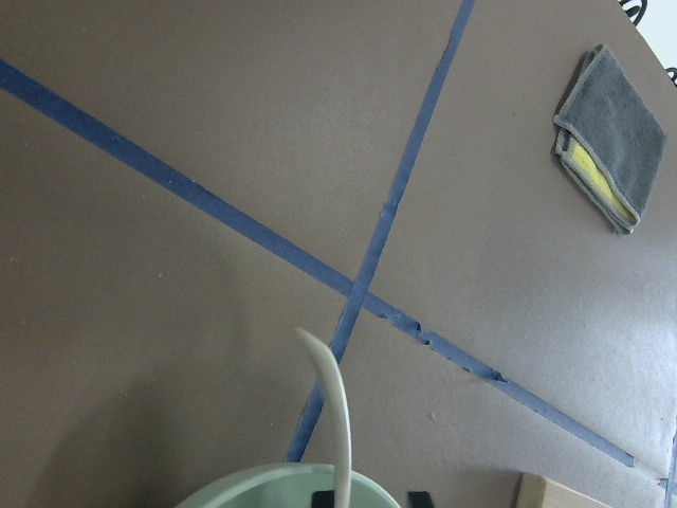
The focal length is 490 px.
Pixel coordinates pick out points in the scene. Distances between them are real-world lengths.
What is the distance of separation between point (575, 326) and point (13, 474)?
369 millimetres

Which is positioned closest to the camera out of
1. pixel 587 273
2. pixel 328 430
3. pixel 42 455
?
pixel 42 455

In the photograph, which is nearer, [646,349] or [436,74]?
[436,74]

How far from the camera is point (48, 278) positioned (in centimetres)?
18.8

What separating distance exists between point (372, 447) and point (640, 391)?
0.301 metres

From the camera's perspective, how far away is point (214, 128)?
23.1 cm

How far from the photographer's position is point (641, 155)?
444mm

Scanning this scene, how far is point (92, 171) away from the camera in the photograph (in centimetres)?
20.0

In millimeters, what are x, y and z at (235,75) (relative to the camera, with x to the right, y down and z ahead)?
(-50, -88, 239)

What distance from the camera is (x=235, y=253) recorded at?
23.1 centimetres

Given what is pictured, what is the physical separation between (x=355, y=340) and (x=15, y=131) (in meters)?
0.180

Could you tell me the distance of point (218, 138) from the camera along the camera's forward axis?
0.759 ft

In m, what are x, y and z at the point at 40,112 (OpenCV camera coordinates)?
(-0.116, -0.056, 0.191)

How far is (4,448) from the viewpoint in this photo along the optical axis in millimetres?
175

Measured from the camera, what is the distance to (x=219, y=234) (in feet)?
0.747

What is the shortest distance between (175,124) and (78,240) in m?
0.066

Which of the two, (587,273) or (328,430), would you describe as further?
(587,273)

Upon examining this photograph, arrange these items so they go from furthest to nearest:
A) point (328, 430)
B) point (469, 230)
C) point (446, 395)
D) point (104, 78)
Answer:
point (469, 230) > point (446, 395) > point (328, 430) > point (104, 78)

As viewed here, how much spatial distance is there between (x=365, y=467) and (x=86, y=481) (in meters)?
0.136

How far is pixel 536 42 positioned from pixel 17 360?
1.319ft

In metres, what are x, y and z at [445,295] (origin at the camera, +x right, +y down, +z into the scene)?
(0.067, 0.024, 0.307)

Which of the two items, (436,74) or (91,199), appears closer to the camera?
(91,199)

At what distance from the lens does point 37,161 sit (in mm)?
189
